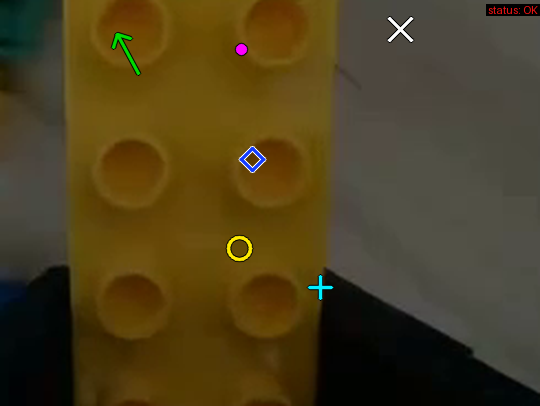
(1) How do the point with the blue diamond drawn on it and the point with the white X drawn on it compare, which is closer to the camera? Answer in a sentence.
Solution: For the point with the blue diamond drawn on it versus the point with the white X drawn on it, closer to the camera is the point with the blue diamond drawn on it.
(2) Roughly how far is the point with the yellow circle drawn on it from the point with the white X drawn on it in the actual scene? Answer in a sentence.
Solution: A string stretched from the point with the yellow circle drawn on it to the point with the white X drawn on it would measure 10.1 centimeters.
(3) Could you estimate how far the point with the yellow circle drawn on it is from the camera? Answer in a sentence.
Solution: The camera's distance to the point with the yellow circle drawn on it comes out to 8.9 centimeters.
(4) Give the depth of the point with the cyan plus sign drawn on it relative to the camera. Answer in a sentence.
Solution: The camera's distance to the point with the cyan plus sign drawn on it comes out to 9.3 centimeters.
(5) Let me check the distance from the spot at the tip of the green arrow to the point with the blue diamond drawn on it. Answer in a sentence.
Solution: The point with the blue diamond drawn on it lies at a distance from the spot at the tip of the green arrow of about 2.2 centimeters.
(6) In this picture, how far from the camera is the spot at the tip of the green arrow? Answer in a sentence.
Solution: The spot at the tip of the green arrow sits 8.1 centimeters from the camera.
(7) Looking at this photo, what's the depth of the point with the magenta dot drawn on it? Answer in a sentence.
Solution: The camera depth at the point with the magenta dot drawn on it is 8.2 centimeters.
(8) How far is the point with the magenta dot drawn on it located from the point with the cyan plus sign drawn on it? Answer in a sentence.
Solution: distance from the point with the magenta dot drawn on it to the point with the cyan plus sign drawn on it is roughly 3.1 centimeters
